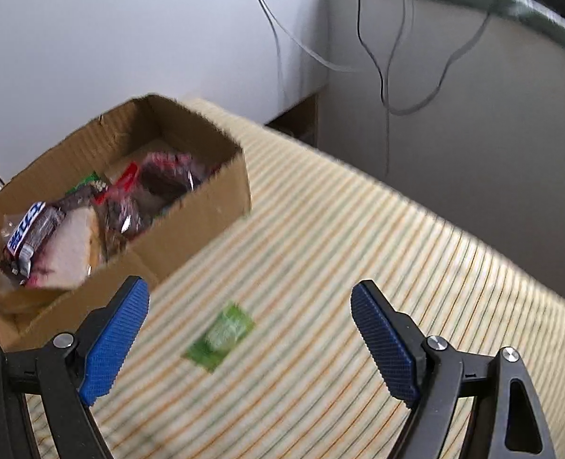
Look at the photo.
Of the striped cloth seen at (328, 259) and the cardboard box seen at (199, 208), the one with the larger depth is the striped cloth.
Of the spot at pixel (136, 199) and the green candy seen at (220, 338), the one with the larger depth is the spot at pixel (136, 199).
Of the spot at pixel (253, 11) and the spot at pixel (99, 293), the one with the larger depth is the spot at pixel (253, 11).
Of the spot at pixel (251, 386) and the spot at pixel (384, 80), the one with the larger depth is the spot at pixel (384, 80).
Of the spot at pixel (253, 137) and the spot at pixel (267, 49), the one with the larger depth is the spot at pixel (267, 49).
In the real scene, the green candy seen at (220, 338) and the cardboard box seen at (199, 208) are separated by 3.5 inches, point to point.
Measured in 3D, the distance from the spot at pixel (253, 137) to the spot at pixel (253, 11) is 9.1 inches.
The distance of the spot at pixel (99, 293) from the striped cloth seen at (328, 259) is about 6.4 inches.
